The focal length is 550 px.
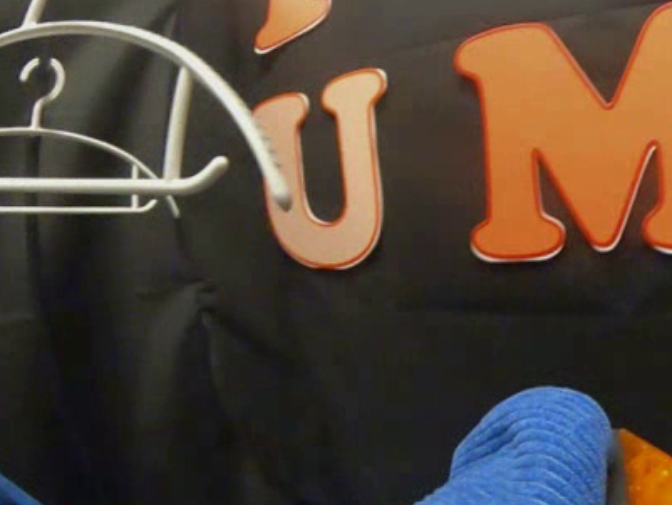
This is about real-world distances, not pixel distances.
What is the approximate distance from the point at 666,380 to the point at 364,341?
44.4 centimetres

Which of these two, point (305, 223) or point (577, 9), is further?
point (305, 223)

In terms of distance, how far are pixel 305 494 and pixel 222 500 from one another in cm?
17.7

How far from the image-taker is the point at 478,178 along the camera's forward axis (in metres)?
0.64

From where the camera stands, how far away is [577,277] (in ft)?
1.87

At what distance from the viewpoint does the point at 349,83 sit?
77.3cm

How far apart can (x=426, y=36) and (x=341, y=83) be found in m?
0.16

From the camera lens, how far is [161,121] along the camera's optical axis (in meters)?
0.95

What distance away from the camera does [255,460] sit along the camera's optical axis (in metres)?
1.05

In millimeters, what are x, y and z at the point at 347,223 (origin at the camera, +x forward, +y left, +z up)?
(802, -17, 47)

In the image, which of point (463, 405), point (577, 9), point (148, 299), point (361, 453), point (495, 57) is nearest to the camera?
point (577, 9)

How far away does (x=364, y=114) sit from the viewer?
0.76m

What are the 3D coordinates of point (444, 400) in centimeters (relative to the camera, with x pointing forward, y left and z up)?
(72.5, -14.0, -23.7)

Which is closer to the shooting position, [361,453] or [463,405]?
[463,405]

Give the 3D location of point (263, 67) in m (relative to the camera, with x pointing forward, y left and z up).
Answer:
(0.921, 0.154, 0.360)

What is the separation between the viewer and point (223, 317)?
1031 mm

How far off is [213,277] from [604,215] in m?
0.74

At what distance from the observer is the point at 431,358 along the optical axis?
0.73m

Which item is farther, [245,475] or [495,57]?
[245,475]

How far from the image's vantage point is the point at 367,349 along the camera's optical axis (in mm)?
811

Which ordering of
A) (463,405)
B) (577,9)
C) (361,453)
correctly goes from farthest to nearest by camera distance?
(361,453)
(463,405)
(577,9)

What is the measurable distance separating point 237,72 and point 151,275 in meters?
0.46

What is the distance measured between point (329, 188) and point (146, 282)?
0.45 metres
